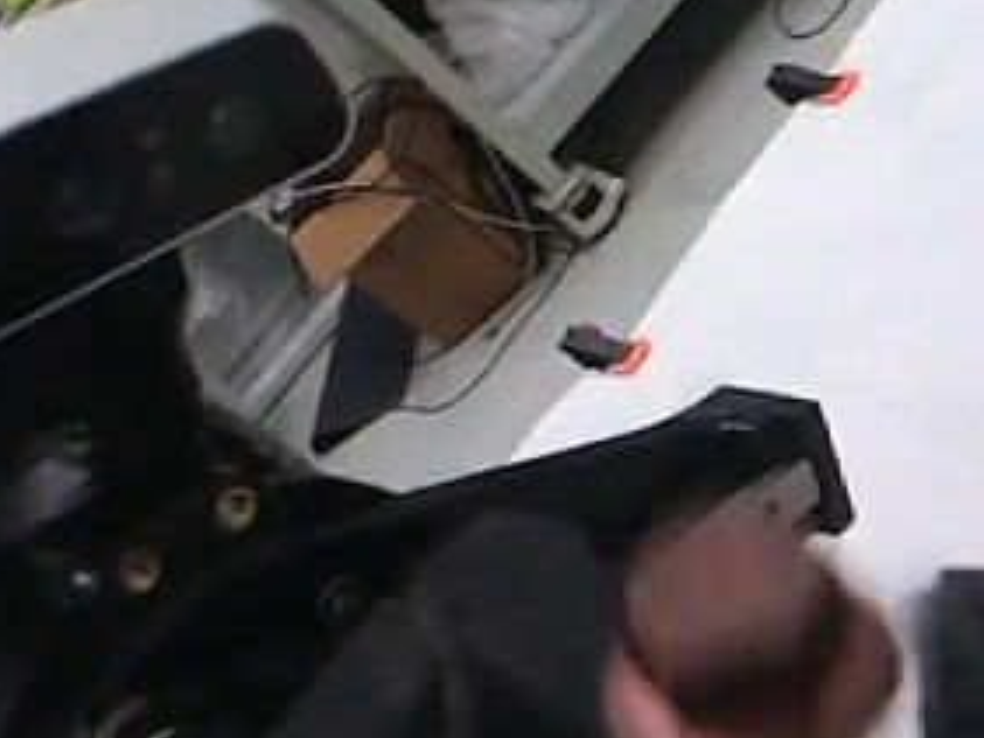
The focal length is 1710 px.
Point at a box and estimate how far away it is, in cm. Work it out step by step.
Pixel: (435, 264)
Endpoints: (351, 175), (502, 300)
Span in the image = √((502 - 351)² + (300 - 175)²) = 196 px
Real span ≈ 31.0 cm
Depth = focal length · real span / span in the image = 1710 · 31.0 / 196 = 270.5 cm
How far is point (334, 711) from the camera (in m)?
0.10
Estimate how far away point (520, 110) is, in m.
2.51
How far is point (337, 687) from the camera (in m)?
0.10
